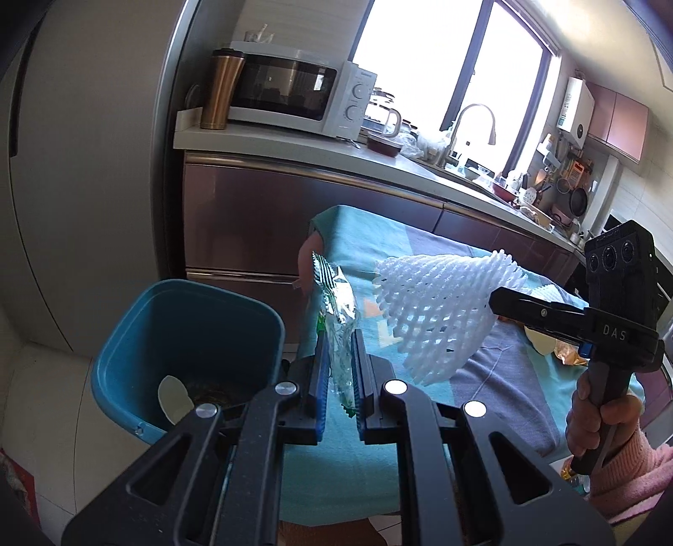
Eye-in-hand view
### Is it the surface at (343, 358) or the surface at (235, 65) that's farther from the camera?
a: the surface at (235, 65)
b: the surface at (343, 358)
a: the surface at (235, 65)

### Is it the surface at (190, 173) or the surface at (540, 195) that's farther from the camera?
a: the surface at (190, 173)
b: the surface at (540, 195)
b: the surface at (540, 195)

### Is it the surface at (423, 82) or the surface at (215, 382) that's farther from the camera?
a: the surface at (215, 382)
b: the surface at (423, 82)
b: the surface at (423, 82)

